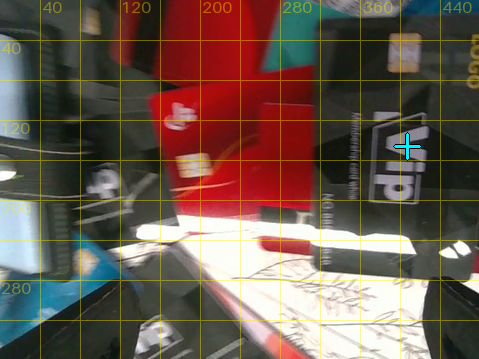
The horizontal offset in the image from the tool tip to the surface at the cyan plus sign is 4 cm right.
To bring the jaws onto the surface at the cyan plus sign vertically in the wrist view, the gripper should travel 3 cm up.
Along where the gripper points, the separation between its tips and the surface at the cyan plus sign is 4 cm.
